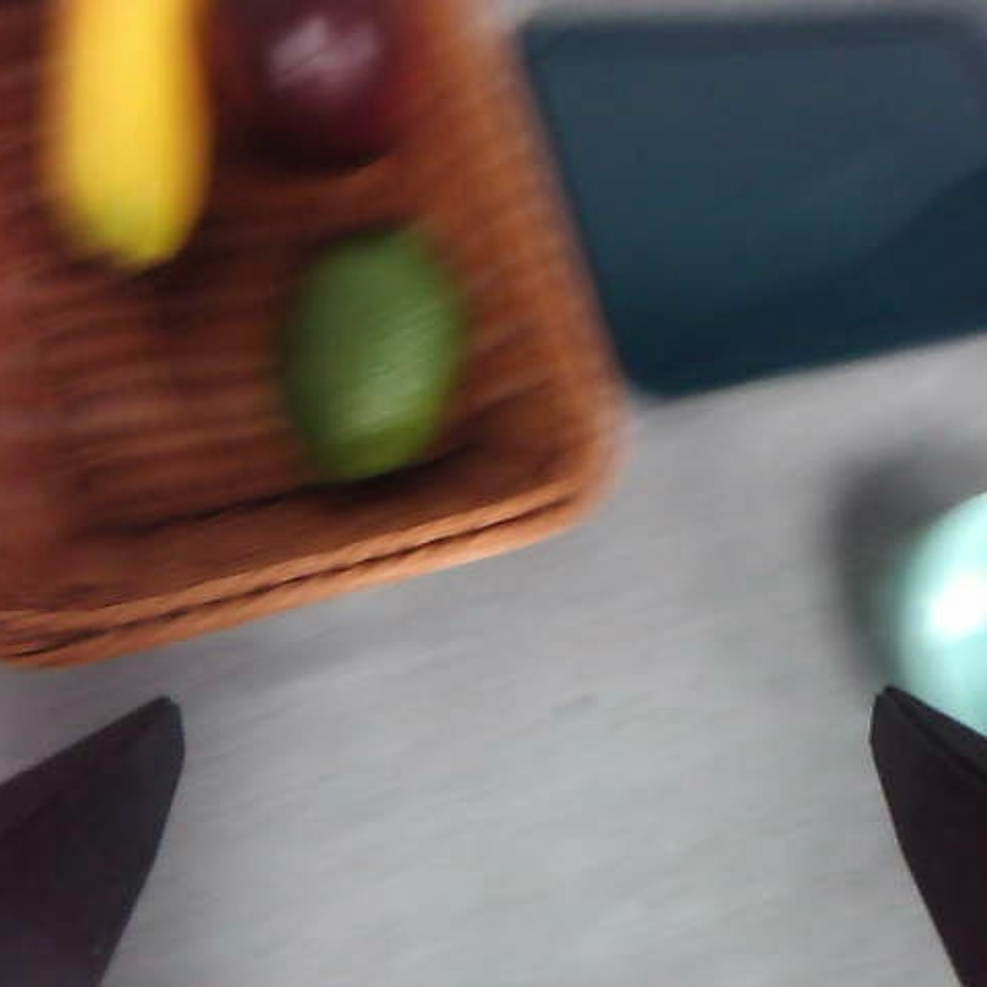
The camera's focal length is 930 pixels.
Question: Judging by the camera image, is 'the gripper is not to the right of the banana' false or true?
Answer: false

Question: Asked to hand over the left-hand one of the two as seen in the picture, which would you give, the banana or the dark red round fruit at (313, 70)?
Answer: the banana

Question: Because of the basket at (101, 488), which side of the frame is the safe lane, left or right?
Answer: right

